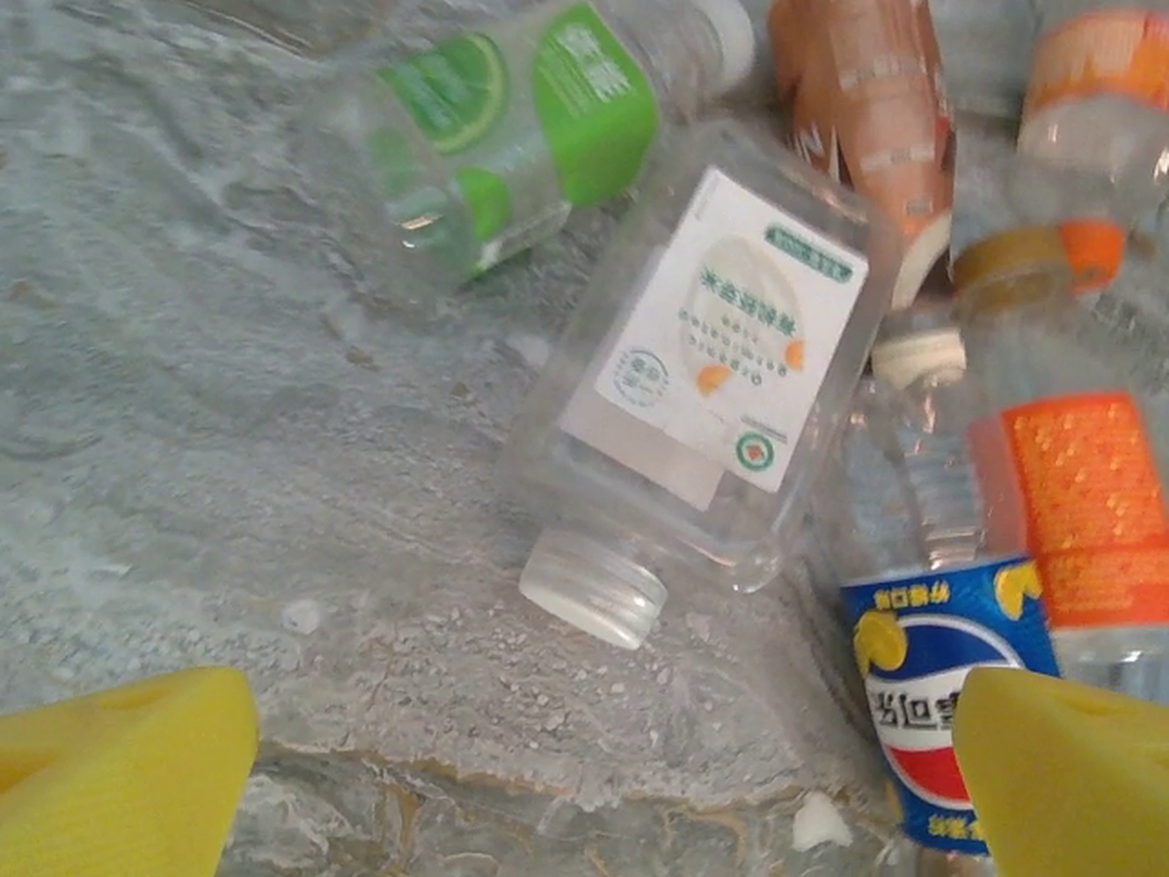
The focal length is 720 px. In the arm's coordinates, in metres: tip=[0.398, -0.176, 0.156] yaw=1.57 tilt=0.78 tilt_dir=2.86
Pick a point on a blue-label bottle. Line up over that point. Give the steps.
Blue-label bottle: at (941, 675)
Where the gripper would land: (483, 679)
Error right in the image ~ 0.123 m
Error up in the image ~ 0.001 m
Image right, in the arm's axes = (cos(yaw), sin(yaw)) = (cos(1.57), sin(1.57)) = (0.001, 1.000)
Image up, in the arm's axes = (-sin(yaw), cos(yaw)) = (-1.000, 0.001)
Move = error right * image right + error up * image up = 0.123 * (0.001, 1.000) + 0.001 * (-1.000, 0.001) = (-0.001, 0.123) m
Goal = tip + move = (0.398, -0.176) + (-0.001, 0.123) = (0.397, -0.053) m
Distance to move = sqrt((-0.001)**2 + 0.123**2) = 0.123 m
Lined up before moving (within 0.02 m)? 0.123 >= 0.02, so no
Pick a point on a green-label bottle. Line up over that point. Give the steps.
Green-label bottle: at (512, 128)
Where the gripper would land: (483, 679)
Error right in the image ~ -0.006 m, after correcting for the viewing angle (in raw pixels, the point is right of the landing spot)
Error up in the image ~ 0.152 m
Image right, in the arm's axes = (cos(yaw), sin(yaw)) = (cos(1.57), sin(1.57)) = (0.001, 1.000)
Image up, in the arm's axes = (-sin(yaw), cos(yaw)) = (-1.000, 0.001)
Move = error right * image right + error up * image up = -0.006 * (0.001, 1.000) + 0.152 * (-1.000, 0.001) = (-0.152, -0.006) m
Goal = tip + move = (0.398, -0.176) + (-0.152, -0.006) = (0.246, -0.182) m
Distance to move = sqrt((-0.152)**2 + (-0.006)**2) = 0.152 m
Lined up before moving (within 0.02 m)? 0.152 >= 0.02, so no
